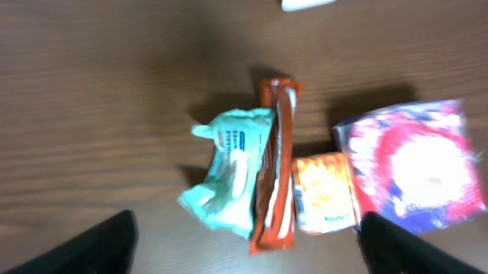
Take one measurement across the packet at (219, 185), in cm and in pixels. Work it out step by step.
Real span ~ 11.0 cm
Endpoints: (212, 229), (234, 109)
Span in pixels = sqrt((234 - 212)**2 + (229 - 109)**2) = 122 px
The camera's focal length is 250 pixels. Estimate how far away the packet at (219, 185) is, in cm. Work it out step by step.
Distance = focal length * real span / span in pixels = 250 * 11.0 / 122 = 22.5 cm
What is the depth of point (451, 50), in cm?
32.4
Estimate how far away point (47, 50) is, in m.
0.234
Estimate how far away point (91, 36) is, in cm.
24.2
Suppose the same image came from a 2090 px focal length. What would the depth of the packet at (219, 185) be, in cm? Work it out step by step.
Distance = focal length * real span / span in pixels = 2090 * 11.0 / 122 = 188.4 cm
